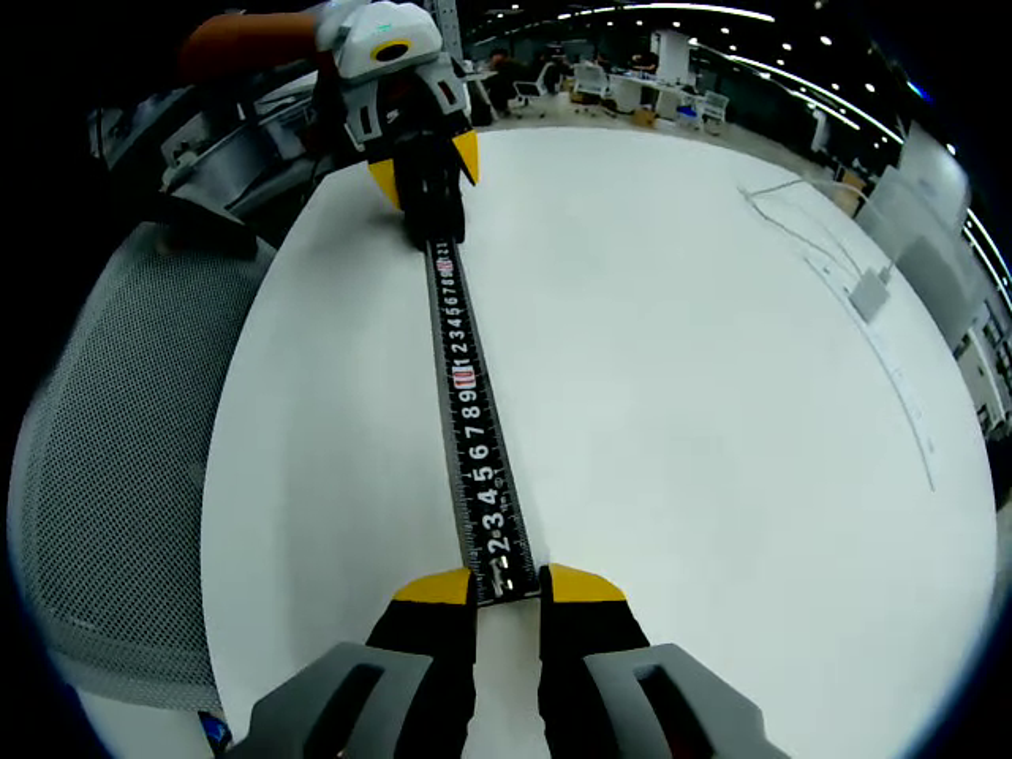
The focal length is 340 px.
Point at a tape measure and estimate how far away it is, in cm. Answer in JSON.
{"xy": [486, 506], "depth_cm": 12.7}
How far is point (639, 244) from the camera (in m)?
0.22
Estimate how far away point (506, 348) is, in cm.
17.5
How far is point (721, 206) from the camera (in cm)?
25.6
